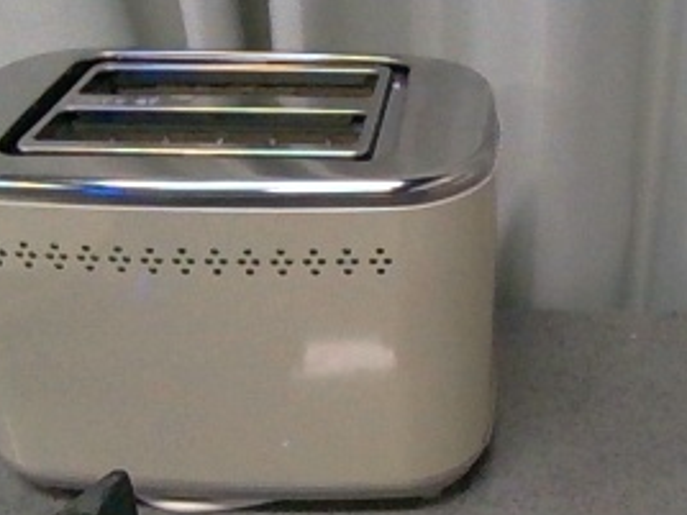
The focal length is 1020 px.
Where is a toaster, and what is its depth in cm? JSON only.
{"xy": [221, 260], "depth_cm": 41.6}
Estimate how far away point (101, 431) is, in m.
0.470
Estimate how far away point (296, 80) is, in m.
0.501
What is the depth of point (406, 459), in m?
0.473
